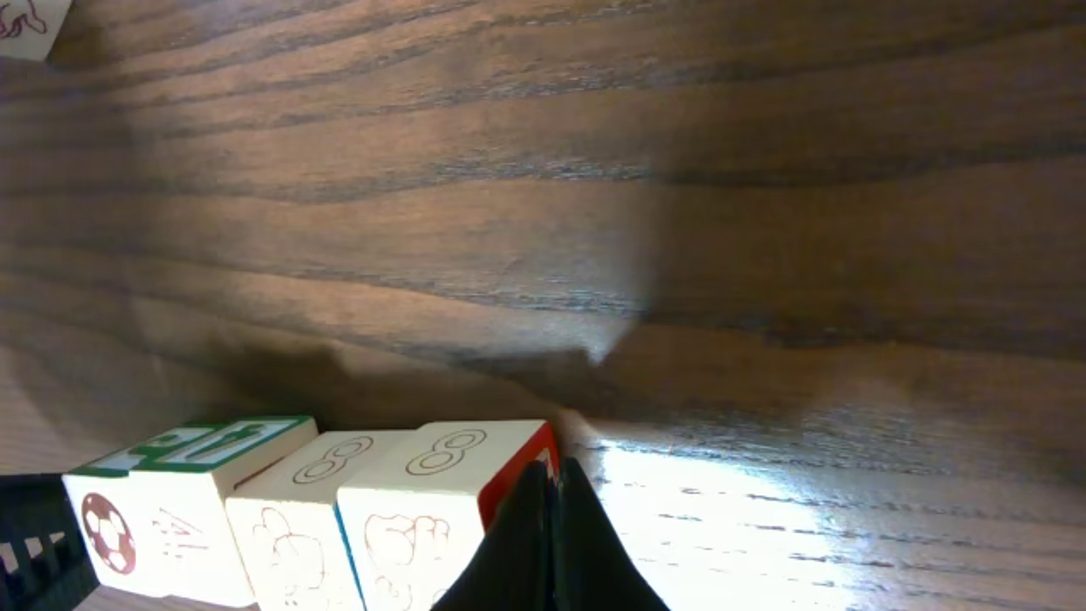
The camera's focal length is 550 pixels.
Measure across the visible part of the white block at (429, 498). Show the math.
Real size ≈ 3.8 cm
Endpoints: (360, 577), (498, 421)
Size in pixels = sqrt((498 - 360)^2 + (577 - 421)^2) = 208 px
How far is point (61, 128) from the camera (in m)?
0.15
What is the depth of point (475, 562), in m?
0.06
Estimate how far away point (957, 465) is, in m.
0.09
